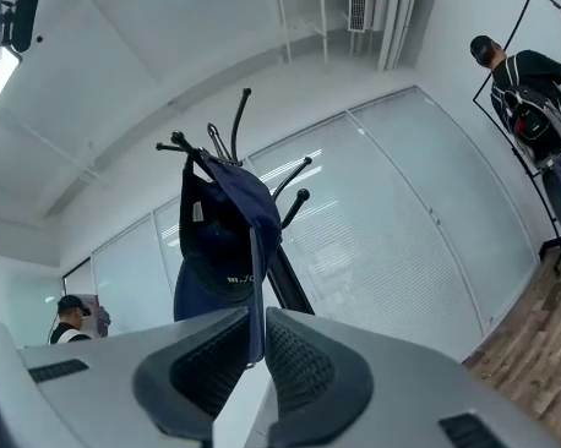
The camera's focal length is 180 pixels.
Work out how far the spot at pixel (x=202, y=119) is from the camera's viewpoint.
(A) 5.3 feet
(B) 11.7 feet
(C) 7.9 feet
Answer: (A)
How far is the spot at pixel (x=225, y=127) from where the picture was taken?
(A) 3.3 feet
(B) 5.1 feet
Answer: (B)
Is distance camera to the spot at pixel (x=338, y=207) smaller than 9.7 feet?
(A) Yes
(B) No
Answer: (A)
Which is nearer to us in this shot, the spot at pixel (x=330, y=198) or the spot at pixel (x=250, y=109)?
(A) the spot at pixel (x=250, y=109)
(B) the spot at pixel (x=330, y=198)
Answer: (B)
Find the depth of the spot at pixel (x=317, y=304).
(A) 7.7 feet
(B) 3.9 feet
(C) 15.3 feet
(D) 1.9 feet
Answer: (B)
What depth does the camera see the spot at pixel (x=341, y=99) at?
(A) 10.5 feet
(B) 4.9 feet
Answer: (B)
If you stretched a string from the spot at pixel (x=341, y=99) straight to the spot at pixel (x=225, y=127), how long would it be?
(A) 2.1 feet
(B) 3.6 feet
Answer: (B)
